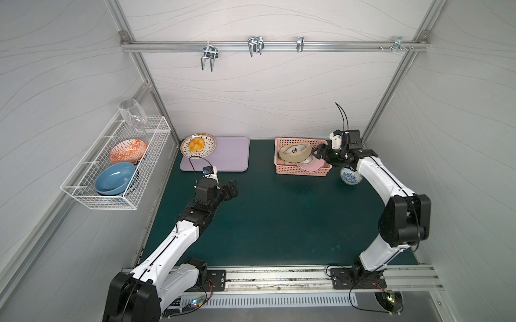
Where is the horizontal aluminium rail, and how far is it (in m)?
(140, 44), 0.814 m
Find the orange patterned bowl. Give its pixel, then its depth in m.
(132, 150), 0.729 m
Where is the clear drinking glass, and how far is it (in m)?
(137, 116), 0.699 m
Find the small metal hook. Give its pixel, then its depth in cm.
(300, 48), 79.3 cm
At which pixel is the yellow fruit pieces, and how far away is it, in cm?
(197, 144), 116.0 cm
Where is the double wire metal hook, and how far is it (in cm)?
(210, 52), 79.4 cm
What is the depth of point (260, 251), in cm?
83.1
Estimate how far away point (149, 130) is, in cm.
74.1
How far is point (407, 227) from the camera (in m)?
0.480
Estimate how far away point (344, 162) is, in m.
0.698
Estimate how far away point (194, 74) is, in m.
0.940
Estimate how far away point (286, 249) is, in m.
0.821
